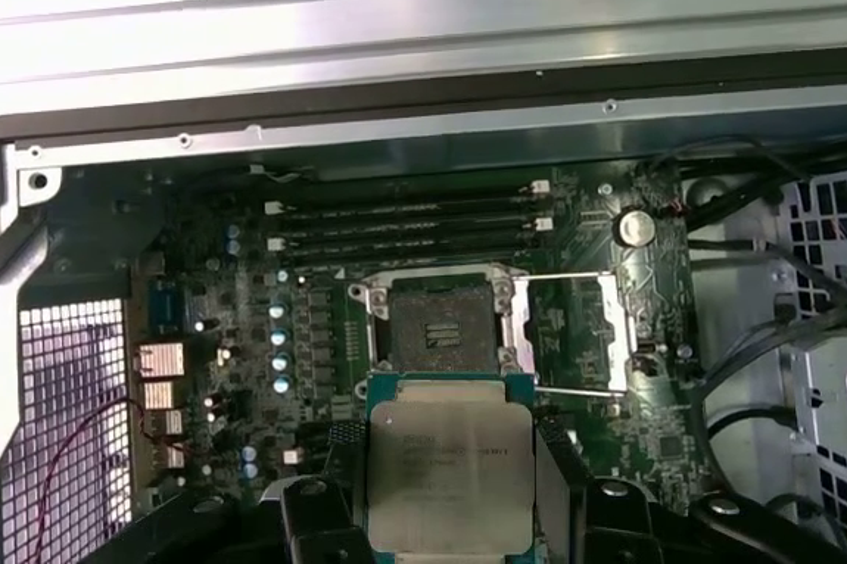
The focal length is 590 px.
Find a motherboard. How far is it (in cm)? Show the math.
Position in the image: (295, 284)
Edges: (143, 336), (696, 336)
Size in the image = 696 - 143 = 553 px
Physical size ≈ 30.5 cm
Depth = focal length * physical size / size in the image = 590 * 30.5 / 553 = 32.5 cm
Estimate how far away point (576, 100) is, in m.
0.186
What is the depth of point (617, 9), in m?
0.361
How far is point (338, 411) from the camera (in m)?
0.326
